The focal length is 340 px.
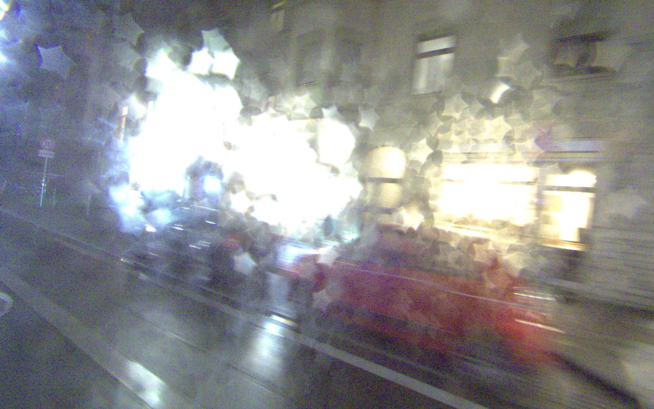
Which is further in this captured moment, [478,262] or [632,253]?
[632,253]

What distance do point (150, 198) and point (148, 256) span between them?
6514mm

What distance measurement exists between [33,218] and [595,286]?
61.4ft

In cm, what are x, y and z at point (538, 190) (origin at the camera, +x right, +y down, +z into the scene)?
(331, -36, 531)

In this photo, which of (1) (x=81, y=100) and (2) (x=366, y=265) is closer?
(2) (x=366, y=265)

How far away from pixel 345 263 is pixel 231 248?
273 centimetres

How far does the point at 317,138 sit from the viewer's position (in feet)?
41.4

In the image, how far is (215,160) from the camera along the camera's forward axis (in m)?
17.2

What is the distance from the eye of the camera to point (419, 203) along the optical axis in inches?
408

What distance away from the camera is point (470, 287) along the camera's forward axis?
140 inches

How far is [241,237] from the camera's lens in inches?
248

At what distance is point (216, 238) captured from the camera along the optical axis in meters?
6.35

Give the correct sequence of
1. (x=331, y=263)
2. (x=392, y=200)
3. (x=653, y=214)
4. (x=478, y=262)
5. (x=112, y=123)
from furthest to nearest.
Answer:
(x=112, y=123)
(x=392, y=200)
(x=653, y=214)
(x=331, y=263)
(x=478, y=262)

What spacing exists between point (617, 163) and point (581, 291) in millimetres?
2911

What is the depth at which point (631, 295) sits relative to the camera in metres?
7.26

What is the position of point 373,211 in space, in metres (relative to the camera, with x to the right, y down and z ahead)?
(1.54, -0.08, 11.56)

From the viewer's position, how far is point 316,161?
1264 centimetres

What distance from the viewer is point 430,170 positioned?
1020 centimetres

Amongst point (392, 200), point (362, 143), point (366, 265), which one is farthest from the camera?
point (392, 200)

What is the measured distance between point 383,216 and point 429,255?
7.37m

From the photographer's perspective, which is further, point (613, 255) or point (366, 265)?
point (613, 255)

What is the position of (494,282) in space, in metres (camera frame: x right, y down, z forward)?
(1.73, 0.69, 3.50)

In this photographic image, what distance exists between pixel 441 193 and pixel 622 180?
13.2ft
